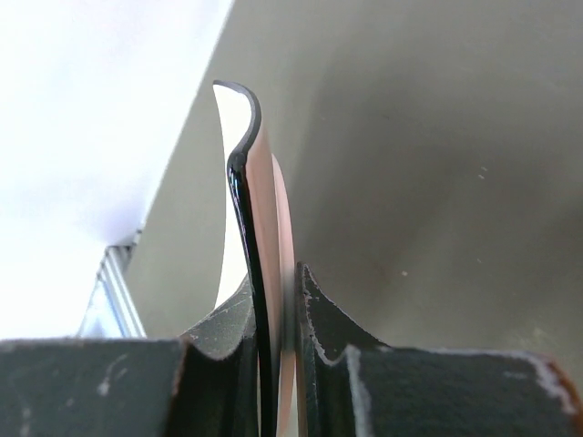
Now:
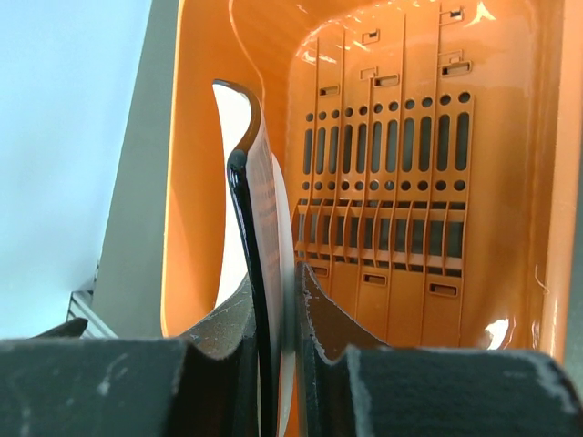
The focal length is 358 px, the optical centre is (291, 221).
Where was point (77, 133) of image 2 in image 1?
[138, 65]
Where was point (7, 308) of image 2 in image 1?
[34, 254]
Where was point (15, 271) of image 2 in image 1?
[44, 220]
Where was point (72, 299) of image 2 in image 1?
[107, 255]
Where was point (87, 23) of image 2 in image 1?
out of view
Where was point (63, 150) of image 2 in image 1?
[115, 87]
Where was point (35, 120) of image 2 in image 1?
[80, 41]
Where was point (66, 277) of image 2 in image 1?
[104, 231]
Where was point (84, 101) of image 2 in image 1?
[153, 21]
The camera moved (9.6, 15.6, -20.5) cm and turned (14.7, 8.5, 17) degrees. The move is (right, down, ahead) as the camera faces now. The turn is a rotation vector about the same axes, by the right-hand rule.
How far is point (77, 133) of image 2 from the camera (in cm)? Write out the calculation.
In image 1: (138, 65)
Lens distortion: small
Without the rotation = (138, 65) rotated by (-14.7, -8.5, -17) degrees = (55, 215)
Shift in y = 215 - 133 = 82 px
Pixels from centre = 215 - 221 = -6 px
Depth = (focal length * move down - pixels from centre * move ahead) / shift = (358 * 15.6 - (-6) * (-20.5)) / 82 = (5584.8 - 123) / 82 = 5461.8 / 82 = 66.6 cm
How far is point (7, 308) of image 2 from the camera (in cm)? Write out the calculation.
In image 1: (34, 254)
Lens distortion: small
Without the rotation = (34, 254) rotated by (-14.7, -8.5, -17) degrees = (-46, 465)
Shift in y = 465 - 308 = 157 px
Pixels from centre = 465 - 221 = 244 px
Depth = (focal length * move down - pixels from centre * move ahead) / shift = (358 * 15.6 - 244 * (-20.5)) / 157 = (5584.8 - (-5002)) / 157 = 10586.8 / 157 = 67.4 cm
